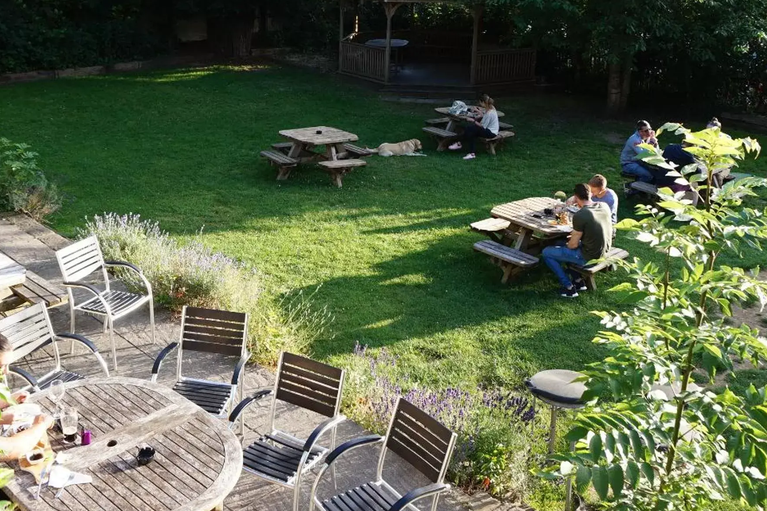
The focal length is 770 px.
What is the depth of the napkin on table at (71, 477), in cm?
412.9
